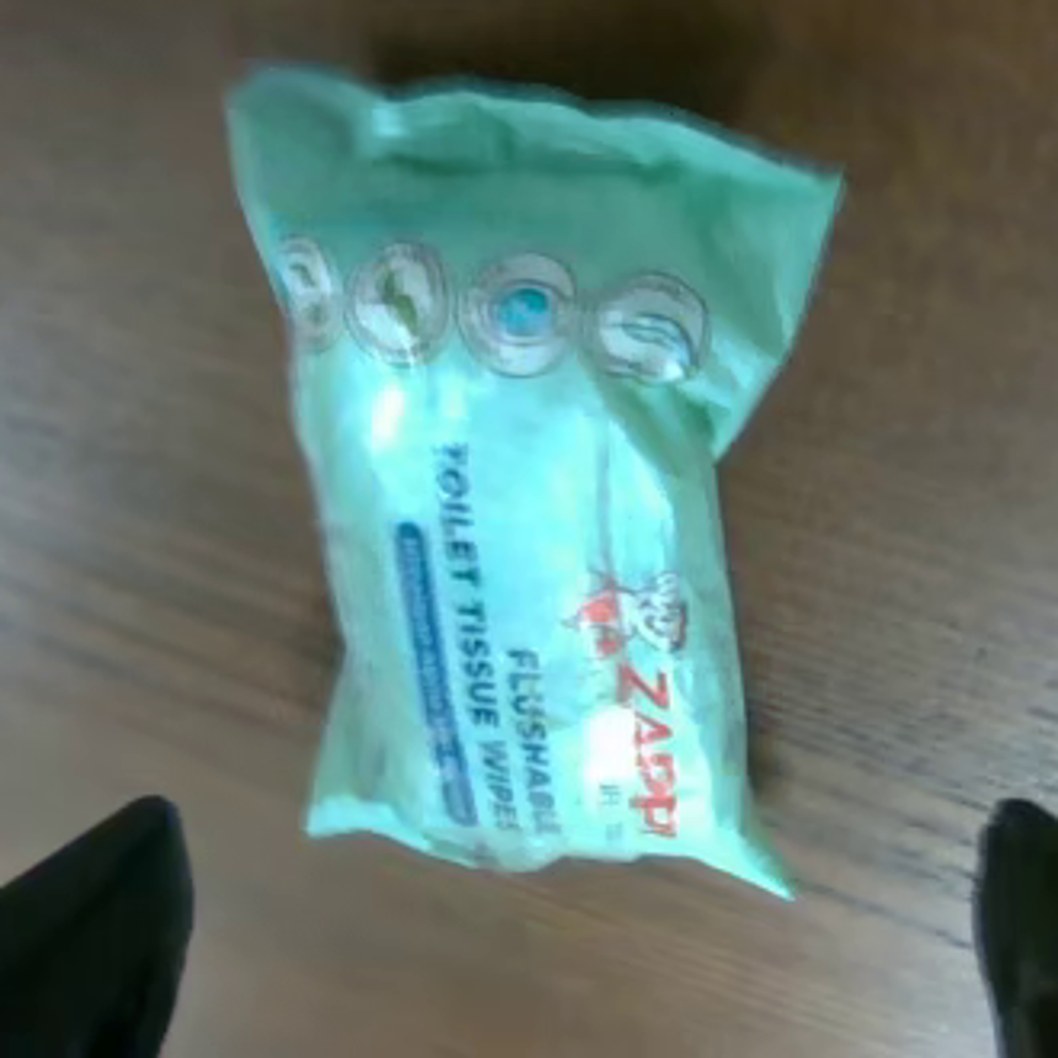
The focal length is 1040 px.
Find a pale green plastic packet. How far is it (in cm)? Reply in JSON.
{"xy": [546, 258], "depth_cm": 11.2}
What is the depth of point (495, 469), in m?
0.12
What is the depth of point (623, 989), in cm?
19.9
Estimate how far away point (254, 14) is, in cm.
14.9
